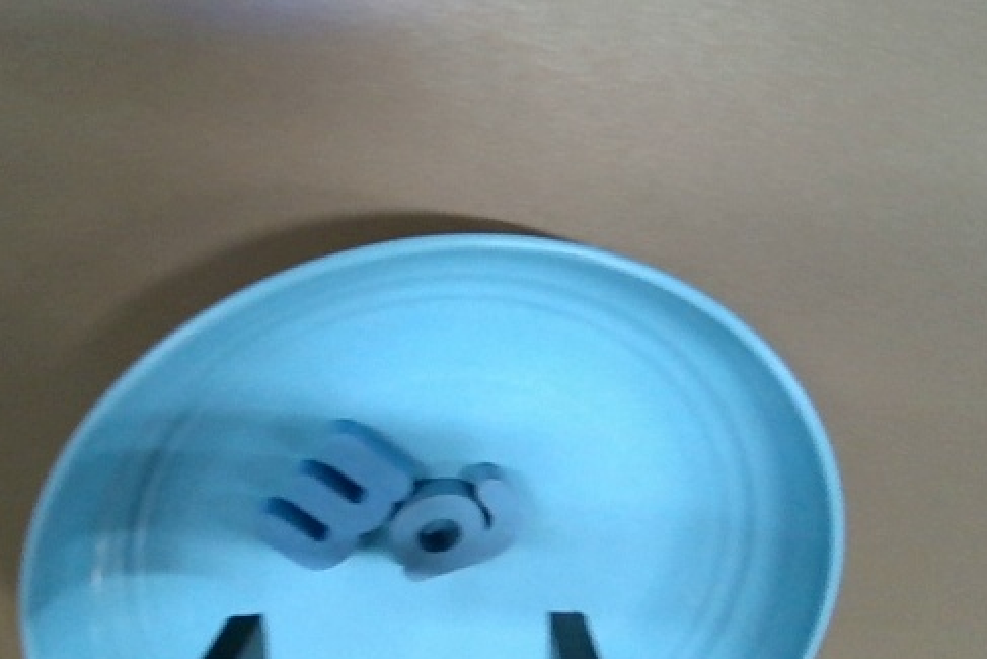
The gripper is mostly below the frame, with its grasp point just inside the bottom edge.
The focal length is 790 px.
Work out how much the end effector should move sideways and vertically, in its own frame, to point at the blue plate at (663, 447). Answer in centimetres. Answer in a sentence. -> To line the gripper up with the blue plate at (663, 447) in its own frame, it should move 6.4 centimetres to the right and 3.3 centimetres up.
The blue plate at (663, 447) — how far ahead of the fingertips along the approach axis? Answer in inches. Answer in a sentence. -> In the gripper's forward direction, the gap from the tips to the blue plate at (663, 447) measures 1.7 inches.
